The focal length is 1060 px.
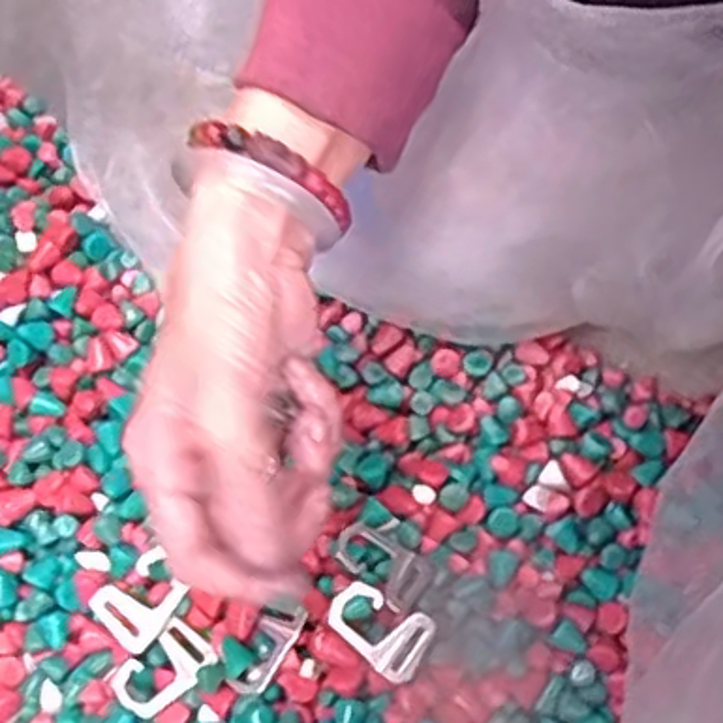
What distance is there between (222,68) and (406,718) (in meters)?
0.376

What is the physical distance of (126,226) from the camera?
55.8 centimetres

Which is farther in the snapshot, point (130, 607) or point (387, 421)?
point (387, 421)

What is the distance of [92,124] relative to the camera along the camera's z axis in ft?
1.898

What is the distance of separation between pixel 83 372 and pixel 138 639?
0.474 ft

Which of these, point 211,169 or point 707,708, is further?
point 707,708

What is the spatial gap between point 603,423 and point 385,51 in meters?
0.212

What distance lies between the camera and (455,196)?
439 mm

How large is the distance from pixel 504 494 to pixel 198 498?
181mm

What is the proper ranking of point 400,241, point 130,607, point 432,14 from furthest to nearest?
1. point 400,241
2. point 130,607
3. point 432,14

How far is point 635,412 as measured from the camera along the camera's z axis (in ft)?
1.659

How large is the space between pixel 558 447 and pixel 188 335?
216 mm

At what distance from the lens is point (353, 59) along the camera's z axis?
0.380 m

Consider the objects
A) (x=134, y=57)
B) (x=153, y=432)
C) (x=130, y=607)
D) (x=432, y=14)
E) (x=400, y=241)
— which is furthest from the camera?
(x=134, y=57)

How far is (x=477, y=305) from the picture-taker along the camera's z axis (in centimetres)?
49.2

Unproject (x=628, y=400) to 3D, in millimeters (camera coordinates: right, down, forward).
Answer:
(126, 19, 509)

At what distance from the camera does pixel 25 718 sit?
1.444 feet

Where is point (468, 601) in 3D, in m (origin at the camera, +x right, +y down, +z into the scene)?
(0.046, 0.104, 0.456)

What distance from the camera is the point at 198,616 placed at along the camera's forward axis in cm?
44.0

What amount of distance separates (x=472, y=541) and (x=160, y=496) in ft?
0.560

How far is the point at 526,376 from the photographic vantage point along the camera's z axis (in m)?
0.522

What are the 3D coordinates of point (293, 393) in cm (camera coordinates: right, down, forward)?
(-2.4, 1.2, 37.7)

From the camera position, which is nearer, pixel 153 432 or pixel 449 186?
pixel 153 432
